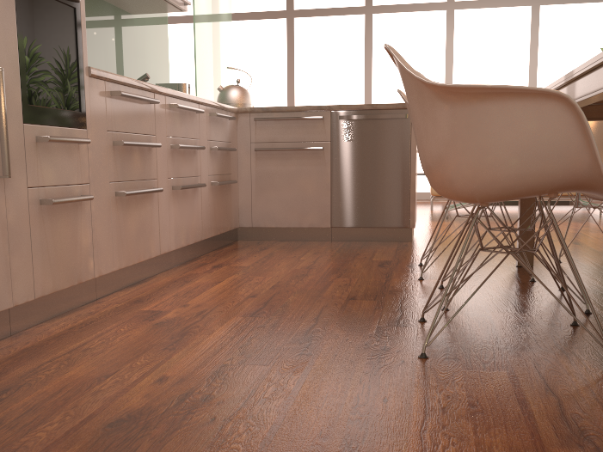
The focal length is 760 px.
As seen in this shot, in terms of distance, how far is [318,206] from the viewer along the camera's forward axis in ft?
16.9

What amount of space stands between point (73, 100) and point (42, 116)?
0.26m

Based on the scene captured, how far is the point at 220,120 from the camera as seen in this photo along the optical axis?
4.78 m

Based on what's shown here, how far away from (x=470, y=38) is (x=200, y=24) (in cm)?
424

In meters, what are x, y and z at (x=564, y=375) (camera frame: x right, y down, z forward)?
(0.65, 0.37, 1.88)

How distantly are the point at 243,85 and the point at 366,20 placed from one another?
5.92 feet

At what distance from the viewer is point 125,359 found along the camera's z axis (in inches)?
80.7

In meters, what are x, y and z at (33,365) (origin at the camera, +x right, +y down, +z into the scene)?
(-0.72, 0.37, 1.99)

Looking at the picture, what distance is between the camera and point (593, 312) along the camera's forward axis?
202 cm

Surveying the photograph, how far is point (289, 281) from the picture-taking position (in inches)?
135

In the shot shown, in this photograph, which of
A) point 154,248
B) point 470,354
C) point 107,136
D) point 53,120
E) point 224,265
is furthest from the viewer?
point 224,265

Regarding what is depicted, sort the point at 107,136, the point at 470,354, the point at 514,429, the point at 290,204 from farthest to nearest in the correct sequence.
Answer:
the point at 290,204 → the point at 107,136 → the point at 470,354 → the point at 514,429

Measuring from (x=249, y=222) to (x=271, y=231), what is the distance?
160 millimetres

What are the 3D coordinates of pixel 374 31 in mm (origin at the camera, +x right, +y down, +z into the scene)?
(932, -2482, 10022)

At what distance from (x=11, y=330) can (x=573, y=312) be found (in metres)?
1.78

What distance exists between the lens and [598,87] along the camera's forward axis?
2.21 m

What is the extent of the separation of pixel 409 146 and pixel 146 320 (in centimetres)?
287

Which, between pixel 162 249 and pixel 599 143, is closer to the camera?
pixel 162 249

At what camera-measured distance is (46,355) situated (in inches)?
82.6

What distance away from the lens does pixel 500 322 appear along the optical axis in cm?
251

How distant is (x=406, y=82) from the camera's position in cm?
216

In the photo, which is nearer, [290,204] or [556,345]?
[556,345]

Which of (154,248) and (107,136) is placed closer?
(107,136)
